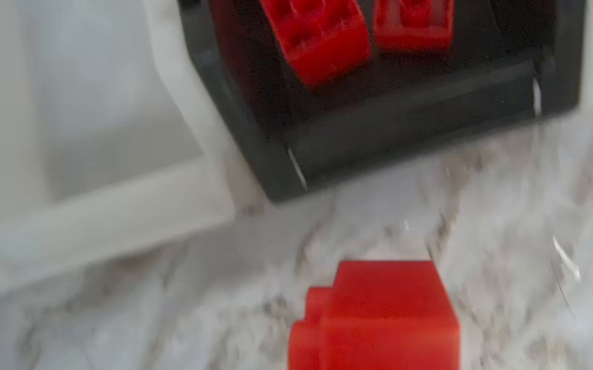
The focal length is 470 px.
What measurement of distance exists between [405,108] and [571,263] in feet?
0.313

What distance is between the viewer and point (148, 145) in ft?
0.763

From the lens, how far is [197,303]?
8.69 inches

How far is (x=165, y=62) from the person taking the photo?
146 millimetres

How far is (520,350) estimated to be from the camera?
0.601 ft

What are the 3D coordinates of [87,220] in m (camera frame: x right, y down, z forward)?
(-0.076, 0.012, 0.192)

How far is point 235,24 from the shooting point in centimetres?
16.2

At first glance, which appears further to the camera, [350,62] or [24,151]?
[24,151]

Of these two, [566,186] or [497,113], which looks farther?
[566,186]

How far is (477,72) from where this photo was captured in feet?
0.503

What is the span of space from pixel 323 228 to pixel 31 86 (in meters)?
0.159

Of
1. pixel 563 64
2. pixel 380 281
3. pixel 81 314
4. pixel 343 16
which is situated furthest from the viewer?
pixel 81 314

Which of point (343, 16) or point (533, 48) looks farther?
point (343, 16)

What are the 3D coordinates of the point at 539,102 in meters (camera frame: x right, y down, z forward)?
(0.086, -0.027, 0.155)

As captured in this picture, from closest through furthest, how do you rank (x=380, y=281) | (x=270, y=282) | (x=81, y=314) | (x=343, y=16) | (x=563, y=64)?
1. (x=380, y=281)
2. (x=563, y=64)
3. (x=343, y=16)
4. (x=270, y=282)
5. (x=81, y=314)

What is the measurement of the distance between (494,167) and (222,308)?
13.2cm

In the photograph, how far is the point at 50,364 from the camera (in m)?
0.236

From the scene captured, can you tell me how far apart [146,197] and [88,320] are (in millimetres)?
81

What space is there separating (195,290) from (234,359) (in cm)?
3.3

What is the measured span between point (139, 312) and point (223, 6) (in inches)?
5.38

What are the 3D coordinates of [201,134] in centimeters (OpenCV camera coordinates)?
(-3.0, -1.6, 16.1)

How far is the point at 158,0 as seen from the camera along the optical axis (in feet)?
0.486

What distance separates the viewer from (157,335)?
0.224 m
